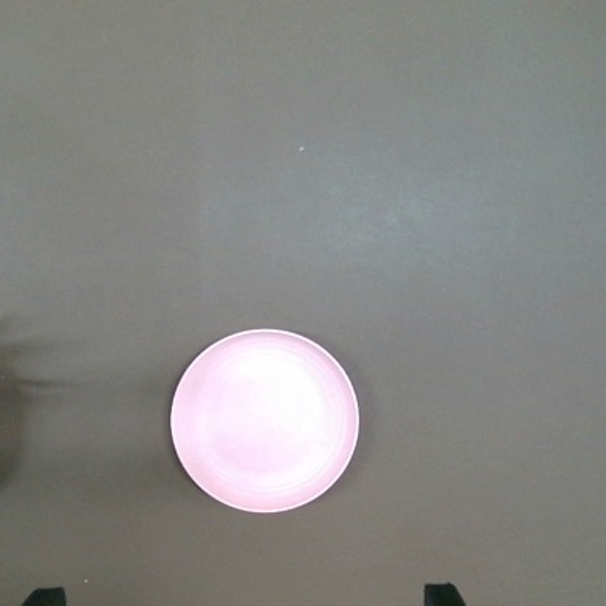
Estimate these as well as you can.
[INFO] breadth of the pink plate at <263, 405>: 0.196 m.
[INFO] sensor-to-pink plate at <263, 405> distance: 0.648 m.
